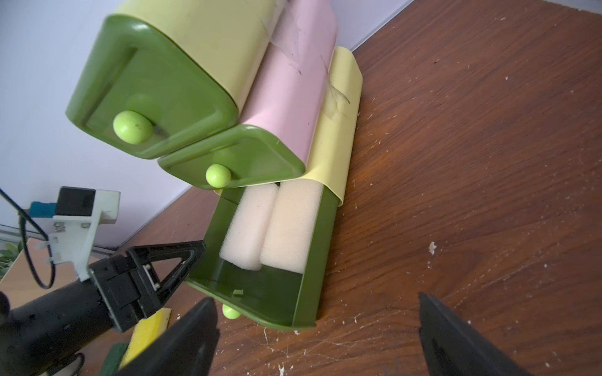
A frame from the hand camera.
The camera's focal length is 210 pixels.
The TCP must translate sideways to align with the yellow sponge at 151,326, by 10 in to the left.
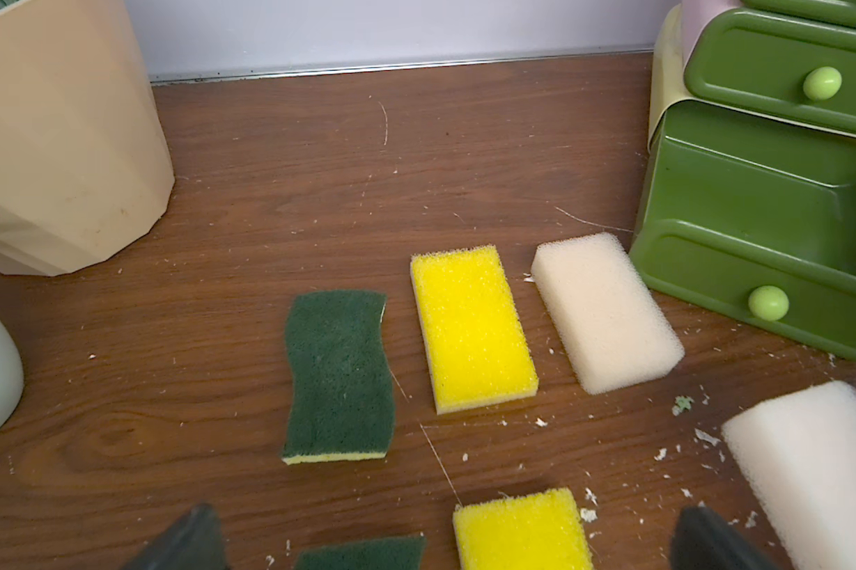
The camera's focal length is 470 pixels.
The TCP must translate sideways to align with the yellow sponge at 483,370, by 1 in to the right.
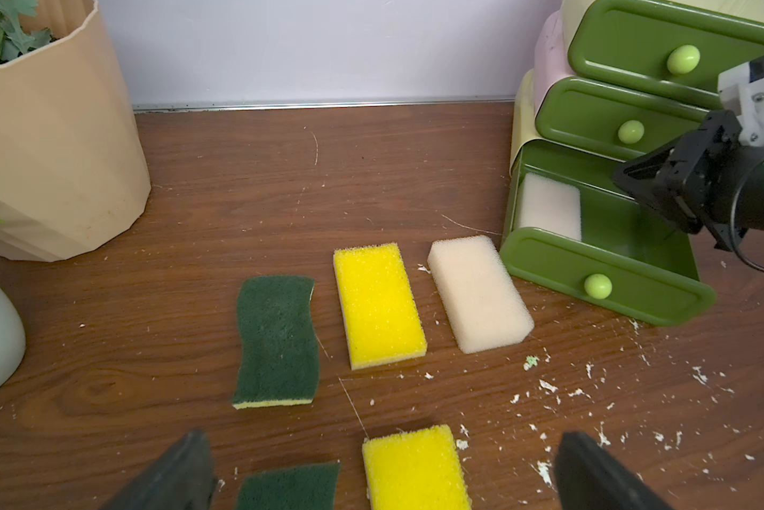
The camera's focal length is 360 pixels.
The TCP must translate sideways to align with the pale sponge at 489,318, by 4 in to the right.
